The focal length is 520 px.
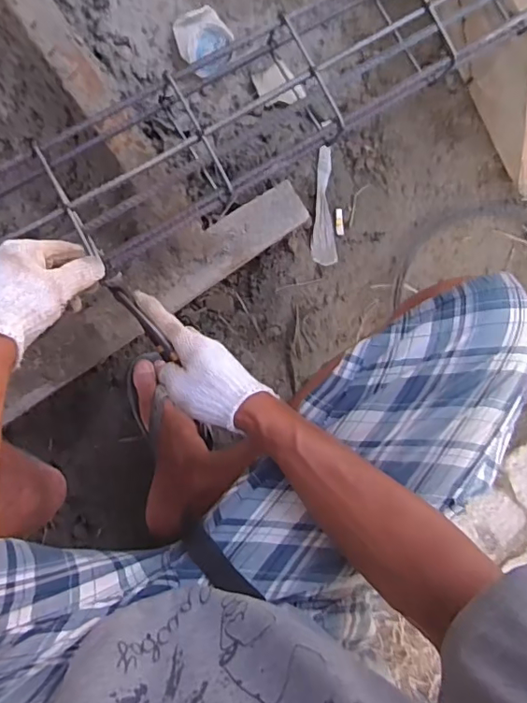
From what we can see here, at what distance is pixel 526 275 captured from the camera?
859 mm

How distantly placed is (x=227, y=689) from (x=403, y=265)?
0.647 meters

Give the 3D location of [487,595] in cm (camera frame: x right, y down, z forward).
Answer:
(15.2, 16.6, 35.5)

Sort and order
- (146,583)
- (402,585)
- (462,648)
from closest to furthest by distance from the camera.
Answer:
1. (462,648)
2. (402,585)
3. (146,583)

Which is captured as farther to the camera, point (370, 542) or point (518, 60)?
point (518, 60)

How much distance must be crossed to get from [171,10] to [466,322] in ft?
2.110

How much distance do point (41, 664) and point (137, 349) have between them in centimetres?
43.2

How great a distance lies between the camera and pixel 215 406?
1.660 feet

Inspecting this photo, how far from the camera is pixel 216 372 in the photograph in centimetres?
52.0

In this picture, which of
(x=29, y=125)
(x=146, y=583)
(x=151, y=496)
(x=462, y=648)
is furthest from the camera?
(x=29, y=125)

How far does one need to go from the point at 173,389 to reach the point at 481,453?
0.994 feet

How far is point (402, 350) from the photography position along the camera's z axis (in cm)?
49.8

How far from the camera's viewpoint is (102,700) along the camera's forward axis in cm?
33.0

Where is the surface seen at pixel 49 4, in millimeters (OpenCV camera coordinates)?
(-259, -420, 633)

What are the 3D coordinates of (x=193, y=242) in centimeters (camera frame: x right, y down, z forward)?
(-8.9, -13.9, 67.0)

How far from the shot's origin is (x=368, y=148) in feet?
2.686

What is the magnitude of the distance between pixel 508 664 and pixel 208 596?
0.725ft

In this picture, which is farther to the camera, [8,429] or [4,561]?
[8,429]

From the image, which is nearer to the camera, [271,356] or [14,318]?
[14,318]

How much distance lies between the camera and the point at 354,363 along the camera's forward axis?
0.516 meters

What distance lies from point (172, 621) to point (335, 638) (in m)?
0.157

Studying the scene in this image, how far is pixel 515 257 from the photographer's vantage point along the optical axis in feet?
2.810

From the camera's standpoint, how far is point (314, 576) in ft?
1.580
